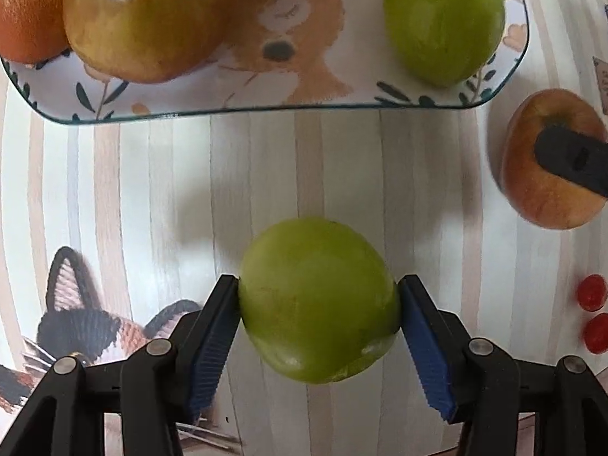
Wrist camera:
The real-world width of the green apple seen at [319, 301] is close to 49 mm.
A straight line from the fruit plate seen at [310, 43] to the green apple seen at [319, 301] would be 109 mm long.
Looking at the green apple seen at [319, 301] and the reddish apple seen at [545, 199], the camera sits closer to the green apple.
